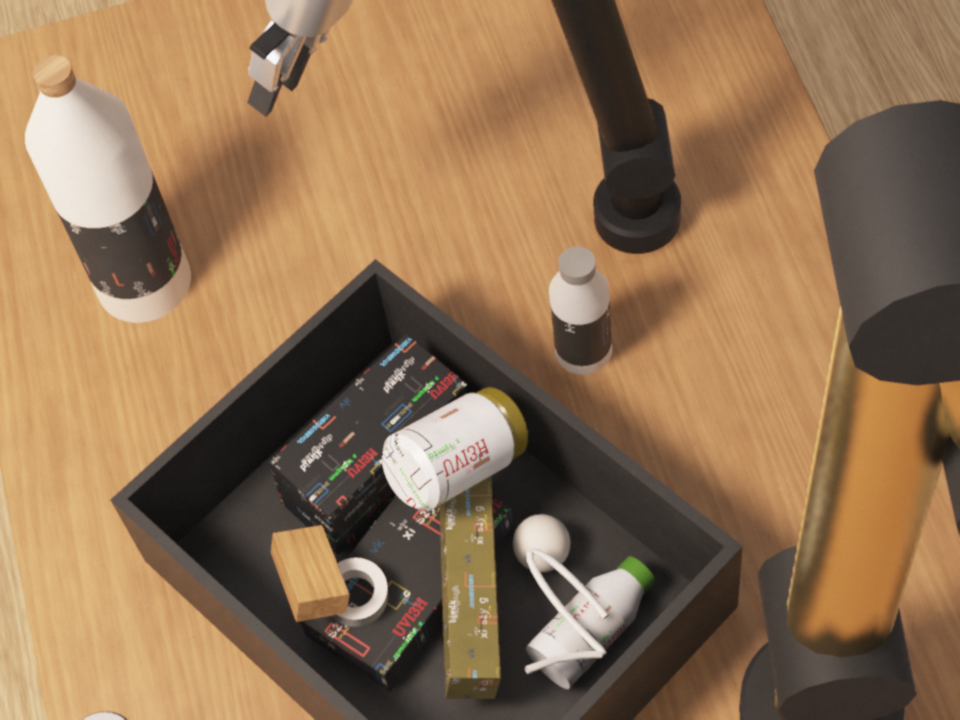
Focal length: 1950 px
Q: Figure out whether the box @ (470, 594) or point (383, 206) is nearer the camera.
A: The box @ (470, 594).
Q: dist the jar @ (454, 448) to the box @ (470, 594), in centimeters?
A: 12 cm.
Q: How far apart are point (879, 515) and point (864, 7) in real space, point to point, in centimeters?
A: 171 cm.
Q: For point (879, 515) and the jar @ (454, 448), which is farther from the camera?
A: The jar @ (454, 448).
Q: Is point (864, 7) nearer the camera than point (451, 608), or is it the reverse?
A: Point (451, 608).
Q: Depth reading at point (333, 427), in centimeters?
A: 160 cm.
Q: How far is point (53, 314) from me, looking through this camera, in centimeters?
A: 179 cm.
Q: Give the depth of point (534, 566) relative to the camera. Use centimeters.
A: 155 cm.
